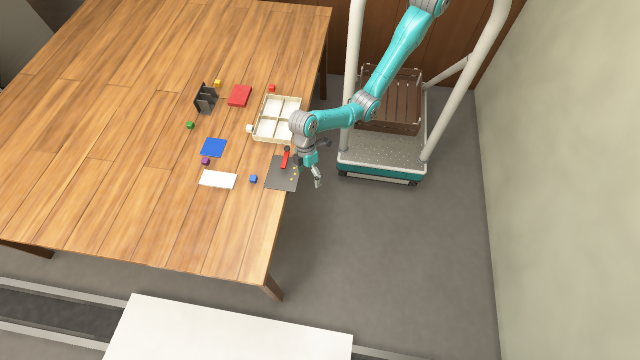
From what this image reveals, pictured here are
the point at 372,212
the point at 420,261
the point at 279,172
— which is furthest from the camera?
the point at 372,212

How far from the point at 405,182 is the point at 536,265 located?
2.784 ft

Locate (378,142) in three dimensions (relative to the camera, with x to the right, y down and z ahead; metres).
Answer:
(0.392, -0.251, 2.011)

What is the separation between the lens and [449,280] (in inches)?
71.26

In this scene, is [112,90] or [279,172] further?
[112,90]

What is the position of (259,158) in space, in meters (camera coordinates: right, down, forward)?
(-0.272, -0.097, 1.352)

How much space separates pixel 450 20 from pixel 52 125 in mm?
2436

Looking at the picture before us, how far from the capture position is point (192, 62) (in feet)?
5.449

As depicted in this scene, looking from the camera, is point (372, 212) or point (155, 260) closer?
point (155, 260)

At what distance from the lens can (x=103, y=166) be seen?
1340 mm

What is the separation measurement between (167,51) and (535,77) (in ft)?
6.810

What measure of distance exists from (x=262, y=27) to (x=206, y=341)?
1.821 metres

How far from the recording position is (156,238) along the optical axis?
1.178 metres

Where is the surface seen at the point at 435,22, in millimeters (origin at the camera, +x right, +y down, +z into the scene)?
(811, -1105, 2108)

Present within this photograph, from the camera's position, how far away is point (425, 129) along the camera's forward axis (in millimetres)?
2060

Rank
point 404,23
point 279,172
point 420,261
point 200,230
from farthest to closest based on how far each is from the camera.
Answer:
point 420,261
point 279,172
point 200,230
point 404,23

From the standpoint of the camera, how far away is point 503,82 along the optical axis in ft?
6.709

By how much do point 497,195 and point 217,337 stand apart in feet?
6.132

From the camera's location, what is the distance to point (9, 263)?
1886 mm

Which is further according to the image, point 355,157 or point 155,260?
point 355,157

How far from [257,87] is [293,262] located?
1054 mm

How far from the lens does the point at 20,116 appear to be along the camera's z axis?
1.486 metres

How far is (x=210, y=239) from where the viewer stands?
3.850 feet
